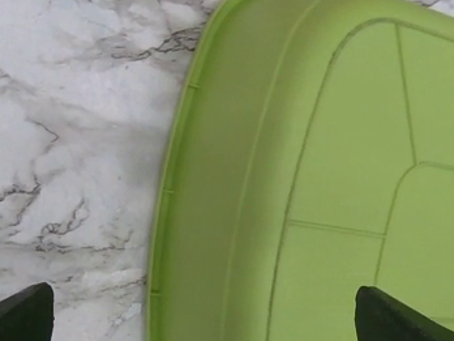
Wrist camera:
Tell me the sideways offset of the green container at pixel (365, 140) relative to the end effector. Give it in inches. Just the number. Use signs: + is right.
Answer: +3.0
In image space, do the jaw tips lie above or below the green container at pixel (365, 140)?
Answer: below
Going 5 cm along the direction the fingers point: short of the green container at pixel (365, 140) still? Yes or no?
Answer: yes
